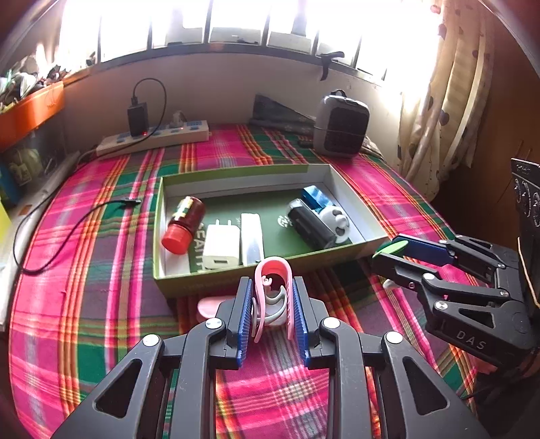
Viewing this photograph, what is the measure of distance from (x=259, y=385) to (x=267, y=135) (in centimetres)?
46.3

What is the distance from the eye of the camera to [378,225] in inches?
8.78

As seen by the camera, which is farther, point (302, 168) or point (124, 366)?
point (302, 168)

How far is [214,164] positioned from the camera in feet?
1.029

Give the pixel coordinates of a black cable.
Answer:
(71, 230)

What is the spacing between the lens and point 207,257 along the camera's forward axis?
7.03 inches

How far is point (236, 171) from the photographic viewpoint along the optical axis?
258 millimetres

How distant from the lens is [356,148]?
399 mm

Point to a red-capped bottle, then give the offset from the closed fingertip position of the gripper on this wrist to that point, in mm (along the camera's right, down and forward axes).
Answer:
[184,224], offset (-81, -40, 57)

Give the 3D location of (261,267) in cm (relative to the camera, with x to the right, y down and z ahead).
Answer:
(-0.4, 2.2, 11.9)

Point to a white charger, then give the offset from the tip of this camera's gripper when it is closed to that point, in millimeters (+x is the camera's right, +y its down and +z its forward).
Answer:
[220,249], offset (-43, -17, 53)

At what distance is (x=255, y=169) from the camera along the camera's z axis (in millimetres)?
266

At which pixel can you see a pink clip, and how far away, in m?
[273,280], 0.124 m

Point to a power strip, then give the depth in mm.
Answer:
[152, 138], 341 mm

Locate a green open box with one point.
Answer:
(236,273)

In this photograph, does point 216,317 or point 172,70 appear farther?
point 172,70

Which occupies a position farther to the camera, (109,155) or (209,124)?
(209,124)

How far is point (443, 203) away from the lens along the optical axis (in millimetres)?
607

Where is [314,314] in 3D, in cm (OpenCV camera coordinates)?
(1.9, 3.7, 8.3)

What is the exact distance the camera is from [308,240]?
221mm

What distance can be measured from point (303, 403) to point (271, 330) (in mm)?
70

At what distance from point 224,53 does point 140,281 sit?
49.1 cm

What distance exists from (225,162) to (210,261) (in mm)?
199
